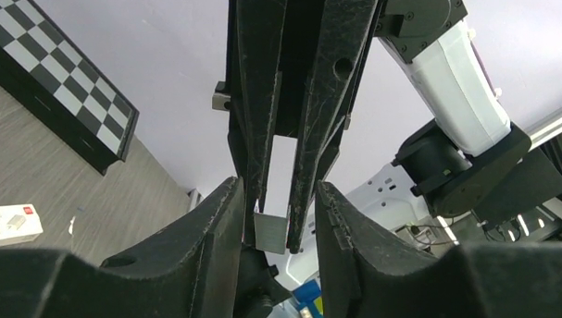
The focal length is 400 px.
Estimate how far the point at (181, 192) lies from the point at (21, 10) in the physical scene. Use a full sentence.
The 3D distance between the point at (21, 10) and the point at (181, 192) comes to 37.8 centimeters.
How far back is the point at (21, 10) relative to the point at (300, 33), as seen by the camera? Use a full sentence.
The depth of the point at (21, 10) exceeds that of the point at (300, 33) by 33.5 centimeters.
camera to the point at (113, 54) distance pls
Use a full sentence.
Seen from the camera, the point at (113, 54) lies at a depth of 67.6 centimeters.
Compute the depth of the point at (400, 192) in camera coordinates. Use a full sentence.
The range from the camera to the point at (400, 192) is 46.4 centimeters.
depth of the point at (55, 119)
Use a full sentence.
The point at (55, 119) sits 49.7 centimeters from the camera.
Depth estimate for the point at (130, 87), please. Use a full sentence.
The picture puts the point at (130, 87) at a depth of 70.2 centimeters.
I'm wondering how far the point at (130, 87) is from the point at (113, 54). Use a full sentence.
The direct distance between the point at (113, 54) and the point at (130, 87) works out to 6.2 centimeters.
